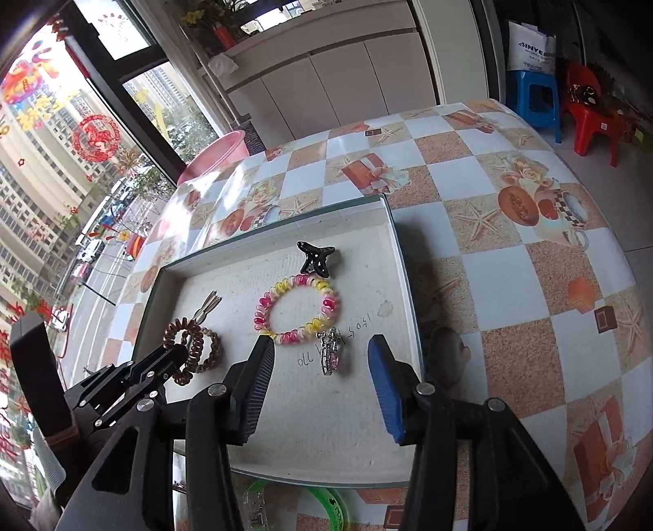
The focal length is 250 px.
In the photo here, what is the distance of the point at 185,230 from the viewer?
381 millimetres

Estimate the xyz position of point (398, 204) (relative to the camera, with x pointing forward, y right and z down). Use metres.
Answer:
(0.234, 0.078, -0.074)

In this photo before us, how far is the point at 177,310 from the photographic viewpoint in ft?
0.914

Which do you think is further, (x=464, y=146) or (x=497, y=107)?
(x=497, y=107)

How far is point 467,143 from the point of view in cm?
24.0

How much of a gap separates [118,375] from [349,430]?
0.192 m

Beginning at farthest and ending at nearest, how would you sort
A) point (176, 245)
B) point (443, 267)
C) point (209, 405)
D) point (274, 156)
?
point (274, 156)
point (176, 245)
point (443, 267)
point (209, 405)

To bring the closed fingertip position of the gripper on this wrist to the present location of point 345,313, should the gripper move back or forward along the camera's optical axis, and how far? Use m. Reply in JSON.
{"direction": "forward", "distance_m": 0.061}

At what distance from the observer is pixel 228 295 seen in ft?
0.828

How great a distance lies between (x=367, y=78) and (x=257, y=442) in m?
1.450

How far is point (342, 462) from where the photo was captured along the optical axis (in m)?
0.133

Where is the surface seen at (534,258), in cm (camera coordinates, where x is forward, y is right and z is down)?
(14.8, 17.5, -1.7)

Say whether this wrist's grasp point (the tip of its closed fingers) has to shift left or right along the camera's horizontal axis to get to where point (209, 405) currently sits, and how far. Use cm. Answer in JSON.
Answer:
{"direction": "left", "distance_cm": 3.7}

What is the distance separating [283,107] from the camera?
1.166 metres

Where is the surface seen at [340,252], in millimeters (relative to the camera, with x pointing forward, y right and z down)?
(225, 19, -24)

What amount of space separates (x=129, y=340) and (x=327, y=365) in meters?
0.317

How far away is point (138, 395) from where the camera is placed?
130 millimetres

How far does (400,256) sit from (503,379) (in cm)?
11.3

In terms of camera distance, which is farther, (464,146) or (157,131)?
(157,131)

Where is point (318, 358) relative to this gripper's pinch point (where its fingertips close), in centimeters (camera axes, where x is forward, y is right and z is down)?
(5.0, -0.2, 2.2)

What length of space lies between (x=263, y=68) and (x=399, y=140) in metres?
1.185

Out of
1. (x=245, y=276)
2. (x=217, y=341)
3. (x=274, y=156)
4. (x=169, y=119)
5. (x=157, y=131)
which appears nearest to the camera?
(x=217, y=341)

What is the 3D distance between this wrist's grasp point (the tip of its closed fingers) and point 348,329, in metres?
0.057

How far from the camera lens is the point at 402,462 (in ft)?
0.394

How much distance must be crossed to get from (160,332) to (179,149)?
4.029 feet

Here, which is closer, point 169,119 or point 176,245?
point 176,245

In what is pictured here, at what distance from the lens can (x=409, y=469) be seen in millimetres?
115
